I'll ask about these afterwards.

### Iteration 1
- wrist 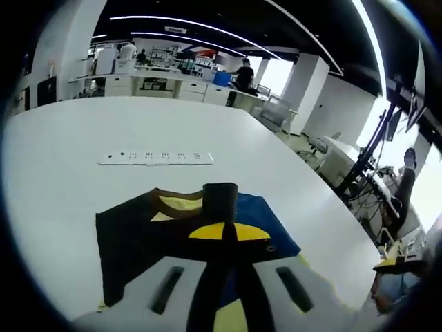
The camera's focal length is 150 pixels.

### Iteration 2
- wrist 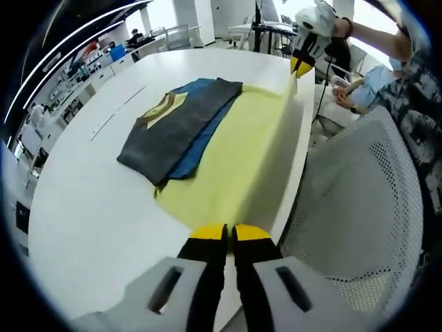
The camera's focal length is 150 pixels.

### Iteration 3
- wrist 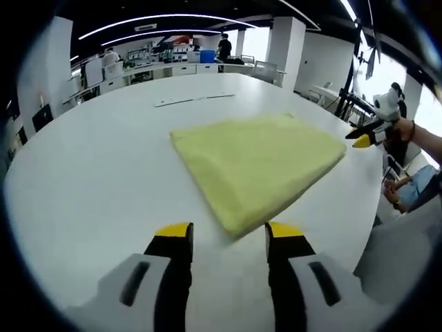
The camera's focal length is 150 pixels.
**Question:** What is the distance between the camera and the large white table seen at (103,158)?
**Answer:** Roughly 20.5 cm

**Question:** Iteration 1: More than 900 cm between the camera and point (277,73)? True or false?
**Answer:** False

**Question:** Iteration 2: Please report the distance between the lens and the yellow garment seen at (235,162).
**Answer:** Roughly 24.1 cm

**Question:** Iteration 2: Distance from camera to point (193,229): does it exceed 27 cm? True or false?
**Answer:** False

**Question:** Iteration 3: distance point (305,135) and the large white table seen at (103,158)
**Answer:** Roughly 45.4 cm

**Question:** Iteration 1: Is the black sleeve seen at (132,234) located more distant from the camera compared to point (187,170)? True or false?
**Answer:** False

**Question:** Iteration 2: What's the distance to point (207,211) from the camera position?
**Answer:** Roughly 20.1 cm

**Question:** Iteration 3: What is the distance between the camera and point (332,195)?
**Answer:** Roughly 19.0 cm

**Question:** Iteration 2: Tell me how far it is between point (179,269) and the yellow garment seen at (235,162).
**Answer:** Roughly 19.8 cm

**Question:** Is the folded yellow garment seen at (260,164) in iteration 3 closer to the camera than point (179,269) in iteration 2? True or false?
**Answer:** False

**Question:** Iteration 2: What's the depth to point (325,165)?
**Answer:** Roughly 19.8 cm

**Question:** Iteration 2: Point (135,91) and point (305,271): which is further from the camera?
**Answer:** Point (135,91)

